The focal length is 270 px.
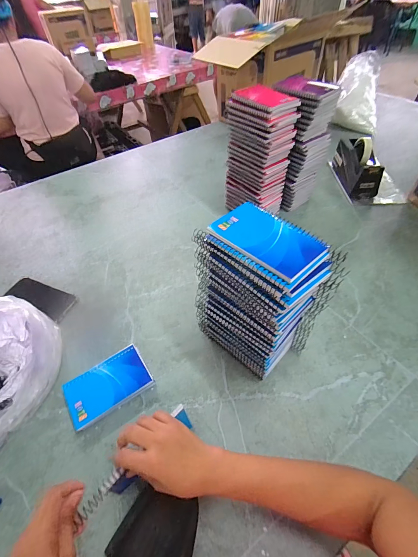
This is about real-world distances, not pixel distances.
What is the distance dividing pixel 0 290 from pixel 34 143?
1145 millimetres

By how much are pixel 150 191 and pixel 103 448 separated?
73.0cm

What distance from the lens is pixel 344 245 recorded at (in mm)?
670

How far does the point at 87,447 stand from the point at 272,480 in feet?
0.94

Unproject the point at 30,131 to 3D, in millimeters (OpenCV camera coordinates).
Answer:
(-928, -761, 1376)

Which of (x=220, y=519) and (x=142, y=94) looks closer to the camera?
(x=220, y=519)

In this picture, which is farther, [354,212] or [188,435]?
[354,212]

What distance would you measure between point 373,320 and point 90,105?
203.5 cm

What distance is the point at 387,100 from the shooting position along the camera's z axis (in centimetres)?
144.2

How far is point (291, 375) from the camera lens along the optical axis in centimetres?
47.1

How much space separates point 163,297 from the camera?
23.38 inches

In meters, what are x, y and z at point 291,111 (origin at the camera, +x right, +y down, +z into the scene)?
(0.176, -0.357, 0.572)

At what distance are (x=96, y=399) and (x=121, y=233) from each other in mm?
459

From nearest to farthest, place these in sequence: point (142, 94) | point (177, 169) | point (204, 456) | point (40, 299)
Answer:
point (204, 456) < point (40, 299) < point (177, 169) < point (142, 94)

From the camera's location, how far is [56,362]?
0.47m

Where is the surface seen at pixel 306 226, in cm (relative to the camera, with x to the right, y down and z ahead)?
(26.5, -14.3, 72.9)

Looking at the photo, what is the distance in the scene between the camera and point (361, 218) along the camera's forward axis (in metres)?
0.73

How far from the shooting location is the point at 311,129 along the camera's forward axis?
61.9 centimetres

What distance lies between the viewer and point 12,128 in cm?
137.7

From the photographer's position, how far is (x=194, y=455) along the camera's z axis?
312 millimetres

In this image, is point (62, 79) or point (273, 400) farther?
point (62, 79)

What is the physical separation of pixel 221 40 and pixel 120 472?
1297 mm

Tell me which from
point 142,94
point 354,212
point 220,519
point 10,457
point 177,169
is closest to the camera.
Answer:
point 220,519
